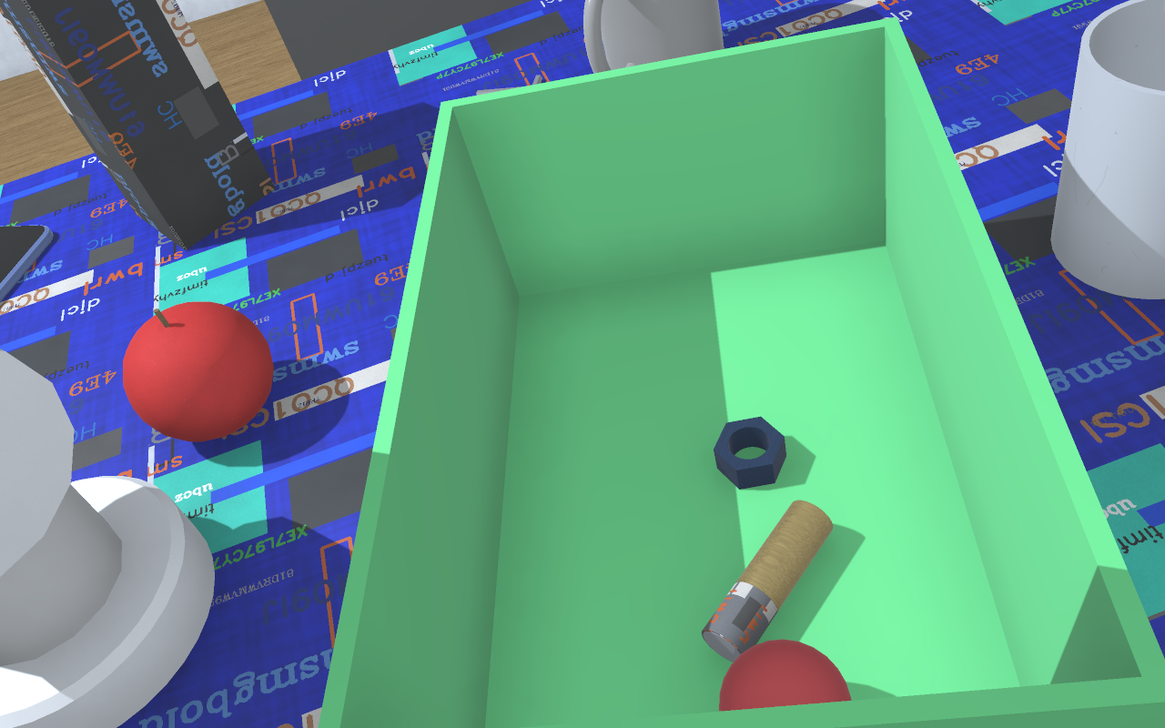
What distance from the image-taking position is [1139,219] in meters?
0.419

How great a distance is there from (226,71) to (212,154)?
2.401 m

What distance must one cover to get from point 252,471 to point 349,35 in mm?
1867

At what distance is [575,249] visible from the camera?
0.508 metres

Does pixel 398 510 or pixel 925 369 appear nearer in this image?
pixel 398 510

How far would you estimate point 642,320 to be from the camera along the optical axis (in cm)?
50.0

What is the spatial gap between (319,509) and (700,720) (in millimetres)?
274

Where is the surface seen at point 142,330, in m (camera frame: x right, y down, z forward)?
(-0.210, -0.016, 0.481)

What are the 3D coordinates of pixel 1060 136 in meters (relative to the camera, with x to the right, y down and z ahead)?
(0.253, -0.120, 0.532)

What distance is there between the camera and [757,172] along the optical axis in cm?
47.3

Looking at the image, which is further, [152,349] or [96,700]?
[152,349]

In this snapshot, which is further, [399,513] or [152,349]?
[152,349]

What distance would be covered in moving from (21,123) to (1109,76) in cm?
309.0

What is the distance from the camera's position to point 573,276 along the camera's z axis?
52.1 centimetres

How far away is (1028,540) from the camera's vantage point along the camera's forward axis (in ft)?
0.989

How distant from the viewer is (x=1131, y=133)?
0.395 metres

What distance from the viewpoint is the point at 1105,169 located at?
0.415 m
